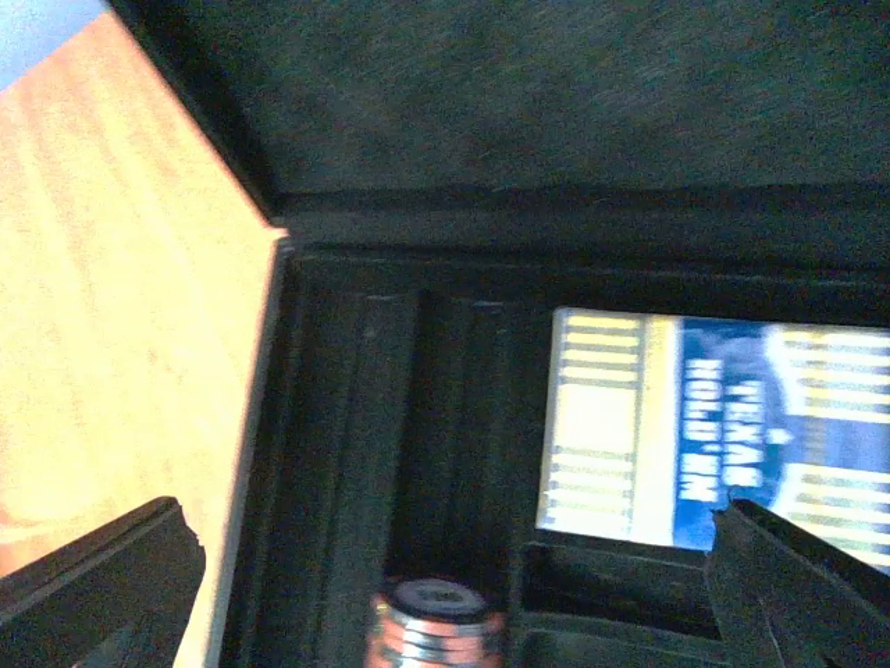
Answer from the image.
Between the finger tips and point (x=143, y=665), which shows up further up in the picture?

the finger tips

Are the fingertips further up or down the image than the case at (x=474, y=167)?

down

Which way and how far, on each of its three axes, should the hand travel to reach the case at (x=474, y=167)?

right by 0.2in, up by 1.8in, forward by 3.9in

